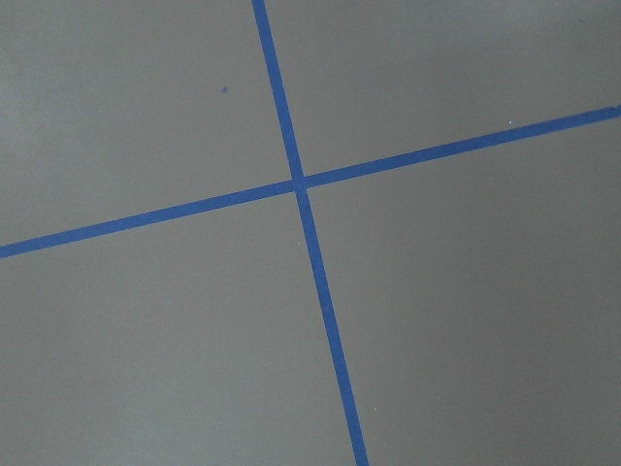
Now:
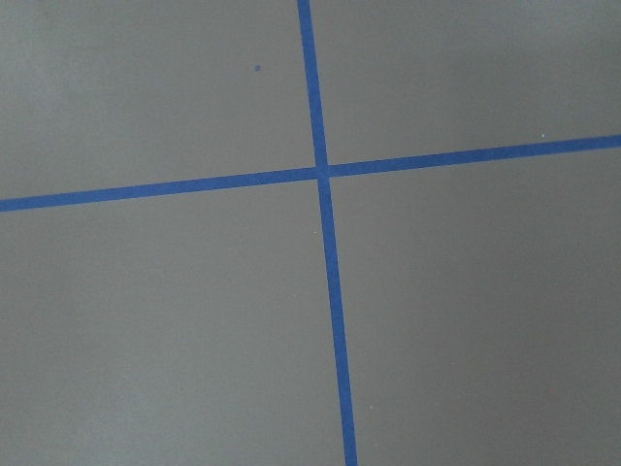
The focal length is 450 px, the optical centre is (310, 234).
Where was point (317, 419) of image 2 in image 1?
[324, 428]
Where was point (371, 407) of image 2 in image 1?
[375, 409]
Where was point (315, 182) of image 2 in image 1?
[293, 194]
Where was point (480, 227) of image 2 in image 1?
[460, 219]
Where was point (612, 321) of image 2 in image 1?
[602, 296]
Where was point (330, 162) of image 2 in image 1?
[305, 173]
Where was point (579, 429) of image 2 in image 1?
[583, 406]
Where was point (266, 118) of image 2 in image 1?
[238, 138]
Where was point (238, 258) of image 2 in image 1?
[227, 278]
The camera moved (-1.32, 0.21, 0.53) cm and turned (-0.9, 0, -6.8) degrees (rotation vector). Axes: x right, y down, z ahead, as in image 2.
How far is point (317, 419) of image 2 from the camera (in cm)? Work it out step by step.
Match in image 1: (324, 428)
Lens distortion: small
With the camera's turn undone = (324, 428) rotated by (0.9, 0, 6.8) degrees = (301, 420)
Parallax in x = 301 − 317 = -16 px
Pixels from centre = 301 − 310 = -9 px
Depth = (focal length × move right − pixels from centre × move ahead) ÷ parallax = (450 × (-1.32) − (-9) × 0.53) ÷ (-16) = (-594 − (-4.77)) ÷ (-16) = -589.23 ÷ (-16) = 36.8 cm
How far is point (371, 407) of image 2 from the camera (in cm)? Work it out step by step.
Match in image 1: (375, 409)
Lens distortion: small
With the camera's turn undone = (375, 409) rotated by (0.9, 0, 6.8) degrees = (354, 407)
Parallax in x = 354 − 371 = -17 px
Pixels from centre = 354 − 310 = 44 px
Depth = (focal length × move right − pixels from centre × move ahead) ÷ parallax = (450 × (-1.32) − 44 × 0.53) ÷ (-17) = (-594 − 23.32) ÷ (-17) = -617.32 ÷ (-17) = 36.3 cm
